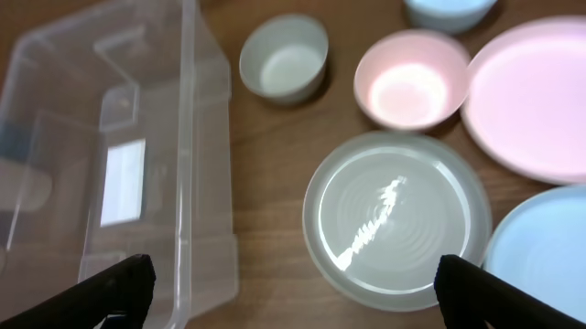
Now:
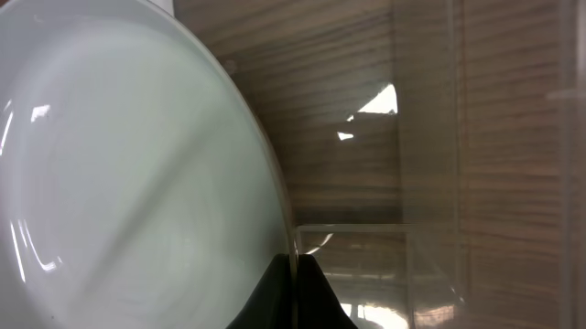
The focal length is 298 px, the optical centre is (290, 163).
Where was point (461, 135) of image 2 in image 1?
[258, 192]
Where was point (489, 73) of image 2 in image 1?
[267, 165]
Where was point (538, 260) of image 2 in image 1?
[291, 247]
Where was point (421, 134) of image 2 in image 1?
[242, 193]
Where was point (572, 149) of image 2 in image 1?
[298, 193]
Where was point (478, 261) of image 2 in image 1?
[267, 251]
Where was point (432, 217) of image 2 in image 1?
[247, 231]
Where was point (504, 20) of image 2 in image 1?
[271, 145]
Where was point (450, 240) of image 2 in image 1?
[255, 242]
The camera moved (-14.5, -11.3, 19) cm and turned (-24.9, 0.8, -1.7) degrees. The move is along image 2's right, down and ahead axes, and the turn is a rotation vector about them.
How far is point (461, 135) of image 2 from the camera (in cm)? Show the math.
In image 1: (258, 192)
Lens distortion: small
With the camera's turn undone = (258, 192) rotated by (24.9, -0.8, 1.7) degrees = (253, 57)
Disparity in x = 253 - 461 = -208 px
Pixels from centre = 253 - 290 = -37 px
Depth = (focal length × move right - pixels from centre × move ahead) / disparity = (298 × (-14.5) - (-37) × 19) / (-208) = (-4321 - (-703)) / (-208) = -3618 / (-208) = 17.4 cm
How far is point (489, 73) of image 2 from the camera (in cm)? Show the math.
In image 1: (267, 165)
Lens distortion: small
With the camera's turn undone = (267, 165) rotated by (24.9, -0.8, 1.7) degrees = (262, 26)
Disparity in x = 262 - 489 = -227 px
Pixels from centre = 262 - 290 = -28 px
Depth = (focal length × move right - pixels from centre × move ahead) / disparity = (298 × (-14.5) - (-28) × 19) / (-227) = (-4321 - (-532)) / (-227) = -3789 / (-227) = 16.7 cm
